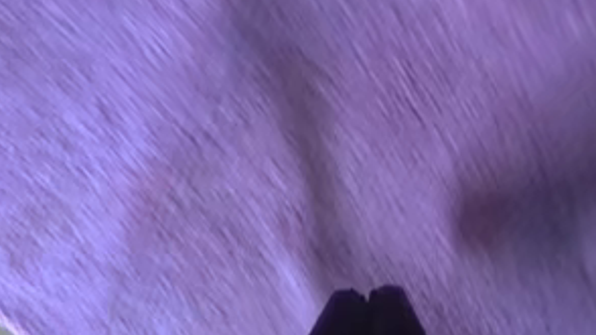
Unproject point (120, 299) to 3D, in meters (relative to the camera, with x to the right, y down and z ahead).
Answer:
(-0.039, 0.029, 0.153)

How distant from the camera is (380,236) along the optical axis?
0.394 ft

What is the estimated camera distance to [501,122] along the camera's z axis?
0.336 ft

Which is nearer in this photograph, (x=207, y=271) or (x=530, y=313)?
(x=530, y=313)

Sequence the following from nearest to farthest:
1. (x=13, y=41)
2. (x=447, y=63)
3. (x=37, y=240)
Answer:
(x=447, y=63)
(x=13, y=41)
(x=37, y=240)

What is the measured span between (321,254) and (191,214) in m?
0.028

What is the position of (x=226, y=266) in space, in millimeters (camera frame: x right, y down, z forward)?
(-14, 20, 138)

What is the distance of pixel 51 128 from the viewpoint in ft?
0.463

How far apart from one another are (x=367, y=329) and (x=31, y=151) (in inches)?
3.57

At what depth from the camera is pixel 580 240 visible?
0.344 ft

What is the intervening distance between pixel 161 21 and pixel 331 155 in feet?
0.129

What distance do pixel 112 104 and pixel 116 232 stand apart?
2.9 cm

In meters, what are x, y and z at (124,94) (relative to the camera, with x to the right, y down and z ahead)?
(-0.033, -0.014, 0.131)

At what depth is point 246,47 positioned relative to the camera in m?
0.115

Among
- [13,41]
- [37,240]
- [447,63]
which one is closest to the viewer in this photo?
[447,63]

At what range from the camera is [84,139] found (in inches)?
5.47

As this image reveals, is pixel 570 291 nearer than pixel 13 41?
Yes

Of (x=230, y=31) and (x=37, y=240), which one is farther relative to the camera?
(x=37, y=240)

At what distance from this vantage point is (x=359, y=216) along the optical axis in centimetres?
12.0

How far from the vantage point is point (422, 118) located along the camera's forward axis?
0.107 meters

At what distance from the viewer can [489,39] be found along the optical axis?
9.8 cm

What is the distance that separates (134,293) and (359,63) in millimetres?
76
